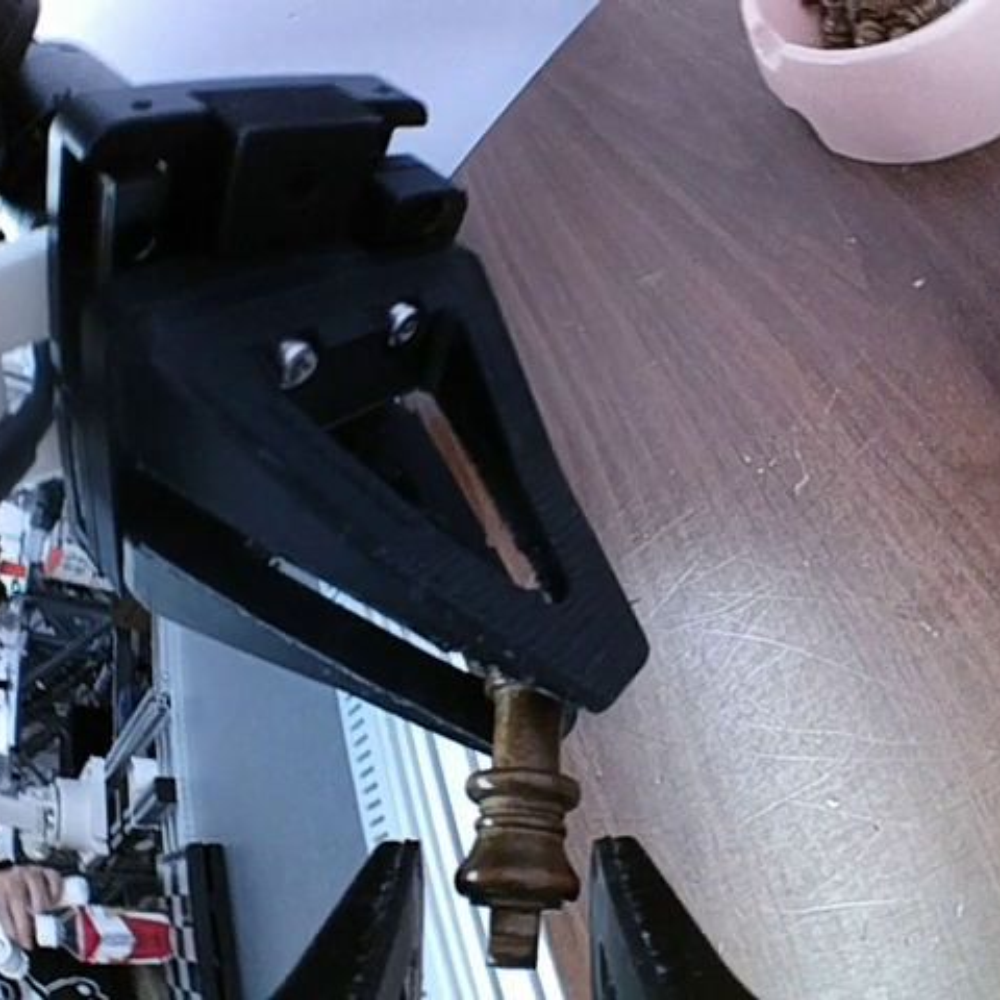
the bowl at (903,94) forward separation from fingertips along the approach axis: 0.193 m
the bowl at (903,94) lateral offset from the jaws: right: 0.155 m
